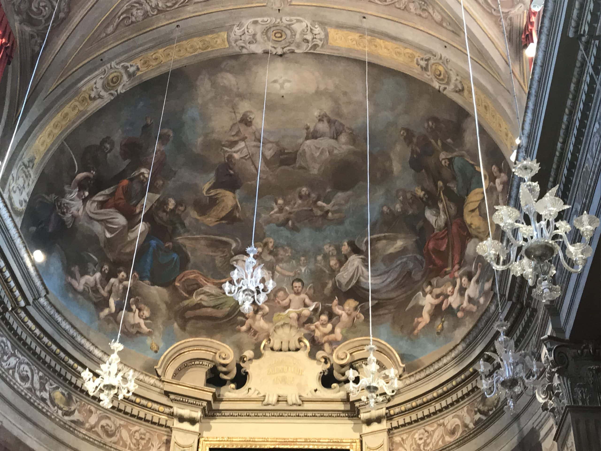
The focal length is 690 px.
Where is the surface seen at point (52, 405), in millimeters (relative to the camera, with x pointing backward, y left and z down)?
(-10875, 3906, 2827)

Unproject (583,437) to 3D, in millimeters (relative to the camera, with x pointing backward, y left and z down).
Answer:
(-7387, -3025, 2267)

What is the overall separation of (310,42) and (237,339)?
19.4 feet

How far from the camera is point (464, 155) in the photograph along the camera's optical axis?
40.8 feet

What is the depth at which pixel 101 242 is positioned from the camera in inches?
513

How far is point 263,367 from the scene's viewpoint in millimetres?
13234

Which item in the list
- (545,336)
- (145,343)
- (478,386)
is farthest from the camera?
(145,343)

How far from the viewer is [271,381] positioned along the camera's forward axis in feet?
42.8

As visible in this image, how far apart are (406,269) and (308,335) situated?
2324 mm

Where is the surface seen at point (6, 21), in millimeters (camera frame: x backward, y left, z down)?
(-9953, 4242, -2932)

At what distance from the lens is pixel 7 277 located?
10031 millimetres

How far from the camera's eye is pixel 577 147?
7199 mm

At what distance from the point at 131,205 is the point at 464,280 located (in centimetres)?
646

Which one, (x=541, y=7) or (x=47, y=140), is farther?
(x=47, y=140)

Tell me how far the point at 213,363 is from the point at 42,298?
351 centimetres

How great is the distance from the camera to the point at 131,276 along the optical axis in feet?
43.7

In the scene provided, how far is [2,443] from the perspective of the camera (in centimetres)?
959

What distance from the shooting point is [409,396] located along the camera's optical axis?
12.0 metres

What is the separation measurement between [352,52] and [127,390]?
7290 mm

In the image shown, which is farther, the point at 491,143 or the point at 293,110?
the point at 293,110

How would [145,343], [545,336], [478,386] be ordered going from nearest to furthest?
[545,336] → [478,386] → [145,343]

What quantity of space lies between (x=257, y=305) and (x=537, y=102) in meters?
7.91

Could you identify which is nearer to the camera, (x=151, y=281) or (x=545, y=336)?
(x=545, y=336)
